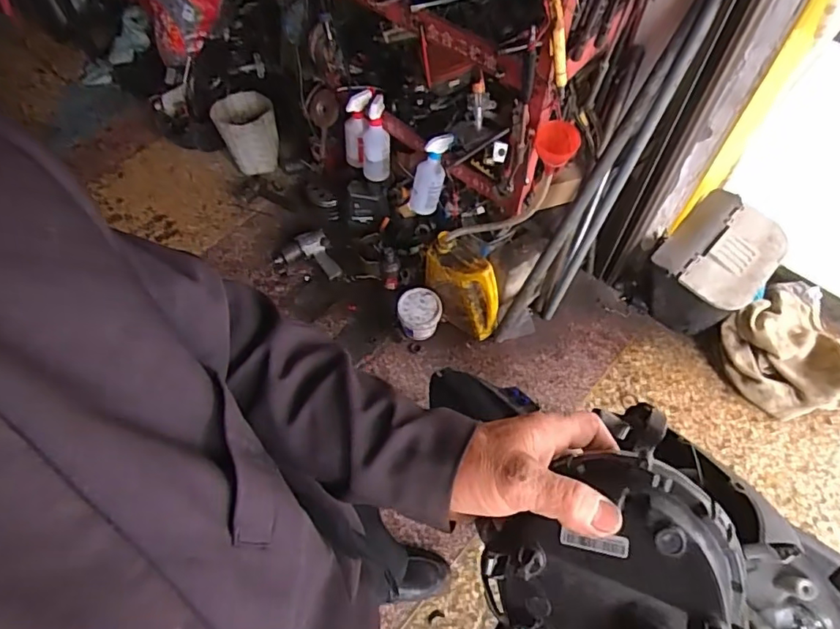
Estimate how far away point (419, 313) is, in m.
1.47
